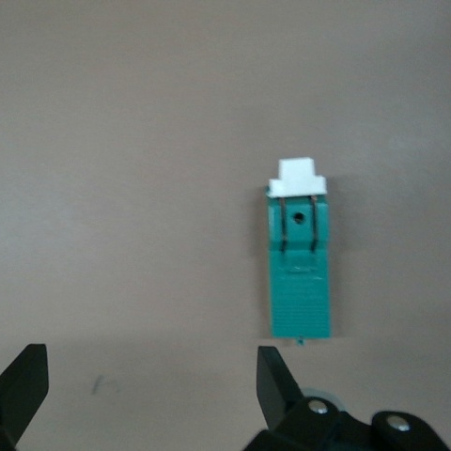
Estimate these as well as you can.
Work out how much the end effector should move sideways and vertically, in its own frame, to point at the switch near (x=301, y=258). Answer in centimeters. right 10.7 / up 3.0
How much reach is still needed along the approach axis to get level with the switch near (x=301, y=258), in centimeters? 11.7
